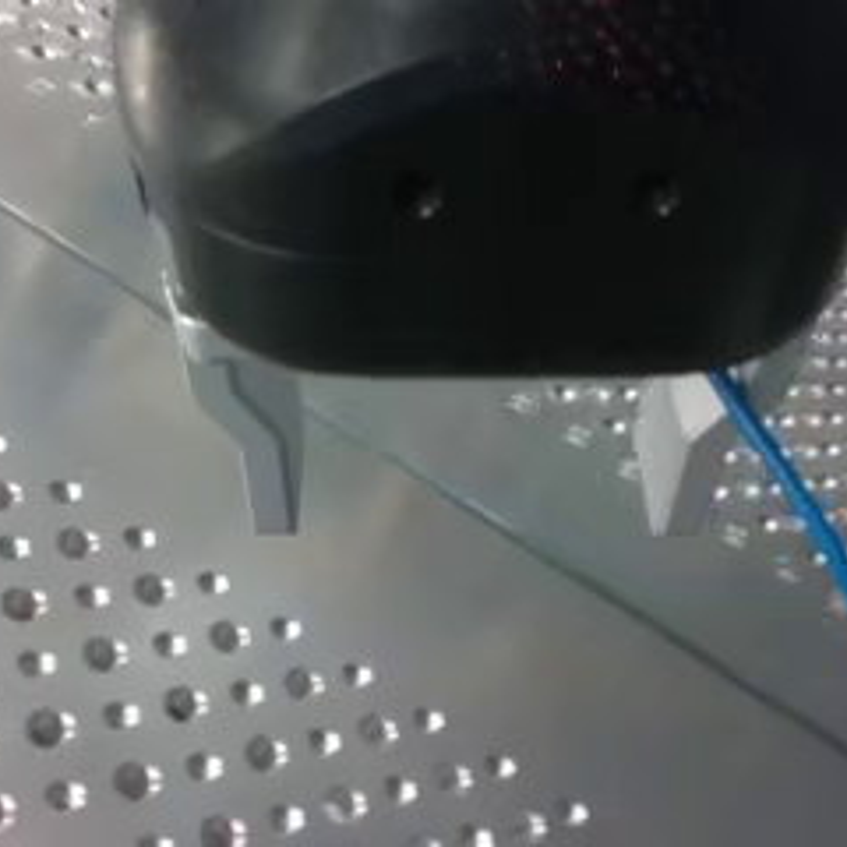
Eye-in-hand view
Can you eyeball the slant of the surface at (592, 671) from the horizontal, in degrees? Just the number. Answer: 0
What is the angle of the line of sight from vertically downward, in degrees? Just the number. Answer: 49
